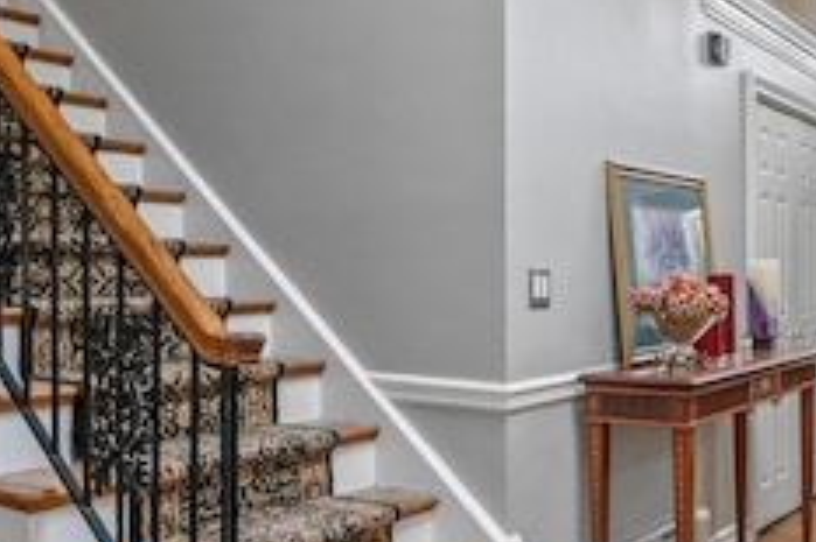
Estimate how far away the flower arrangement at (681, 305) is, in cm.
346.5
